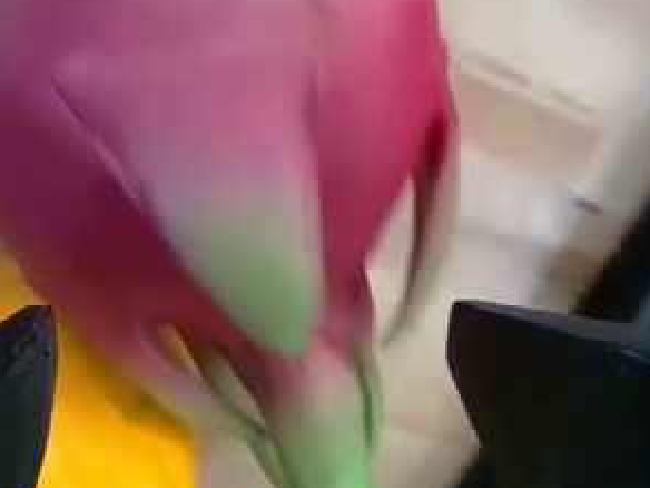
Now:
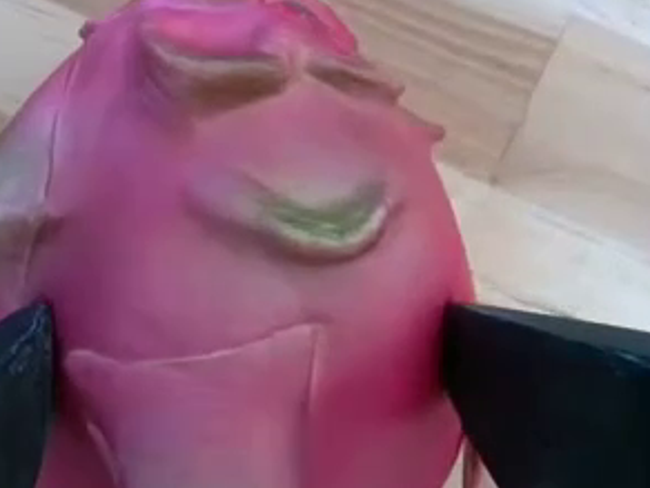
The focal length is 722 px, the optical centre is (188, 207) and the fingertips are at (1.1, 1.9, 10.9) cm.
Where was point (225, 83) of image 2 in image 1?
out of view
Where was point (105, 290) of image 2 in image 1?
out of view
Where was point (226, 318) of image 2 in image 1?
[229, 5]
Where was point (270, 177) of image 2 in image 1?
out of view
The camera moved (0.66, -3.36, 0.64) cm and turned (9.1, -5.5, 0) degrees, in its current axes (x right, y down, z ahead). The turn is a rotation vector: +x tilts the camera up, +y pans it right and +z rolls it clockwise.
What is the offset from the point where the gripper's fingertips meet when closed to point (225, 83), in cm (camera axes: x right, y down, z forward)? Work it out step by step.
Match in image 1: out of view, so can't triangulate
Depth ≈ 9.7 cm
Right of the camera = (x − centre x) × depth / focal length = (225 − 188) × 9.7 / 722 = 0.5 cm
Down from the camera = (y − centre y) × depth / focal length = (83 − 207) × 9.7 / 722 = -1.7 cm
From the fingertips = (right, down, depth) − fingertips = (0.5, -1.7, 9.7) − (1.1, 1.9, 10.9) = (-0.6, -3.6, -1.2) cm
Between the fingers? no
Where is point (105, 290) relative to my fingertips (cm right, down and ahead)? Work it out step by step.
Match in image 1: out of view, so can't triangulate
Depth ≈ 9.7 cm
Right of the camera = (x − centre x) × depth / focal length = (105 − 188) × 9.7 / 722 = -1.1 cm
Down from the camera = (y − centre y) × depth / focal length = (290 − 207) × 9.7 / 722 = 1.1 cm
From the fingertips = (right, down, depth) − fingertips = (-1.1, 1.1, 9.7) − (1.1, 1.9, 10.9) = (-2.2, -0.8, -1.2) cm
Between the fingers? maybe
